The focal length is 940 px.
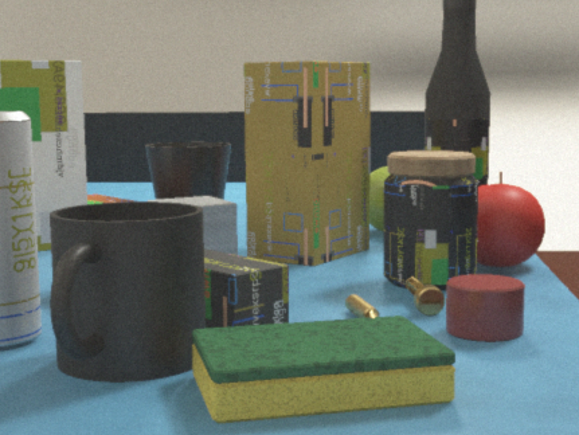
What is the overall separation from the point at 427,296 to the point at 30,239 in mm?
248

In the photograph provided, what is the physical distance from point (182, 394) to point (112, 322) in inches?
2.02

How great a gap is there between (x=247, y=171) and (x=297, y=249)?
0.08 m

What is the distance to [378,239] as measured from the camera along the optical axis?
2.946 ft

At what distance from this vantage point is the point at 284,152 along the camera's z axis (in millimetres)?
770

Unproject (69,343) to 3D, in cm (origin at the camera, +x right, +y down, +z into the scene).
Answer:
(-10.4, 5.9, 44.1)

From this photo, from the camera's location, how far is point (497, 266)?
75.0 centimetres

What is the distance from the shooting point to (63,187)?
854 millimetres

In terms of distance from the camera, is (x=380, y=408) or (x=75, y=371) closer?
(x=380, y=408)

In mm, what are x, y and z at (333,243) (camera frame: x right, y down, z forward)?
(37, 22, 791)

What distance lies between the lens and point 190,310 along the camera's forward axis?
48.9 cm

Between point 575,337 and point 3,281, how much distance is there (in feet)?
1.08

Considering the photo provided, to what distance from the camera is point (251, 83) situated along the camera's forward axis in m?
0.78

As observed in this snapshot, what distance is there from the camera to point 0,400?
0.45 metres

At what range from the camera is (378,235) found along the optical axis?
0.92m
